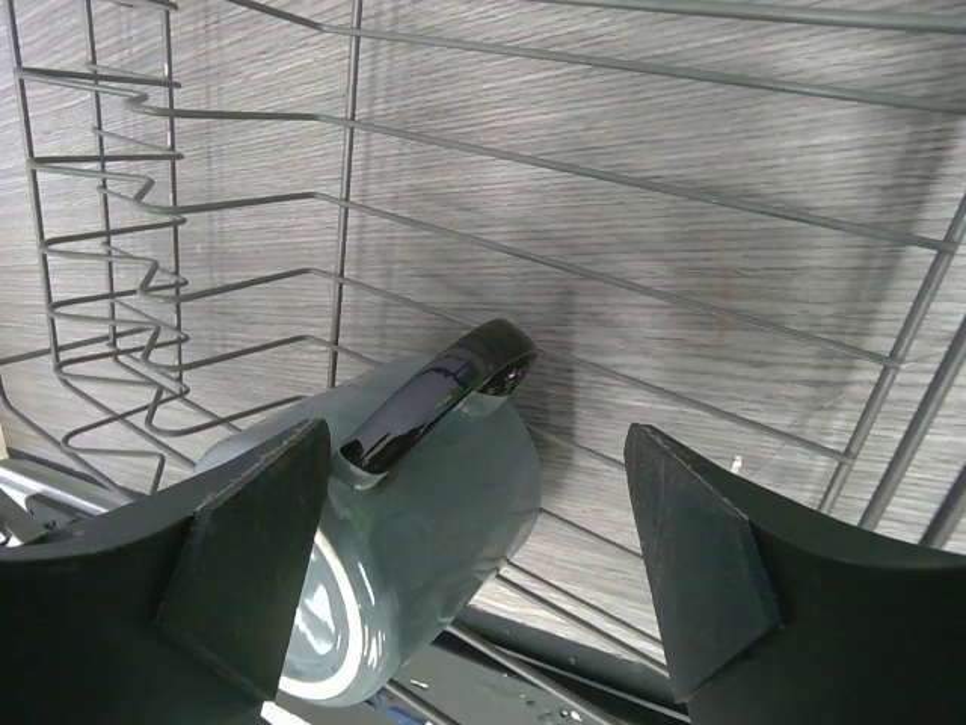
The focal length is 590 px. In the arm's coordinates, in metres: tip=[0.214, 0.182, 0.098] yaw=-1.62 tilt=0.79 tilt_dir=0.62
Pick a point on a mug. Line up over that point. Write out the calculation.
Mug: at (433, 482)
Spot straight below the gripper: (593, 360)
Gap right in the image ≈ -0.017 m
Gap up in the image ≈ -0.021 m
Image right, in the arm's axes = (cos(yaw), sin(yaw)) = (cos(-1.62), sin(-1.62)) = (-0.049, -0.999)
Image up, in the arm's axes = (-sin(yaw), cos(yaw)) = (0.999, -0.049)
Move = gap right · image right + gap up · image up = -0.017 · (-0.049, -0.999) + (-0.021) · (0.999, -0.049) = (-0.020, 0.018) m
Goal = tip + move = (0.214, 0.182) + (-0.020, 0.018) = (0.194, 0.200) m
Length of the move = √((-0.020)² + 0.018²) = 0.027 m
Lined up before the move (within 0.02 m)? 0.027 ≥ 0.02, so no
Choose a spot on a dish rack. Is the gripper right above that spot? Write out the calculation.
Dish rack: at (290, 151)
Spot straight below the gripper: (593, 360)
Gap right in the image ≈ -0.148 m
Gap up in the image ≈ 0.075 m
Image right, in the arm's axes = (cos(yaw), sin(yaw)) = (cos(-1.62), sin(-1.62)) = (-0.049, -0.999)
Image up, in the arm's axes = (-sin(yaw), cos(yaw)) = (0.999, -0.049)
Move = gap right · image right + gap up · image up = -0.148 · (-0.049, -0.999) + 0.075 · (0.999, -0.049) = (0.082, 0.144) m
Goal = tip + move = (0.214, 0.182) + (0.082, 0.144) = (0.296, 0.326) m
Length of the move = √(0.082² + 0.144²) = 0.166 m
Lined up (within 0.02 m)? 0.166 ≥ 0.02, so no
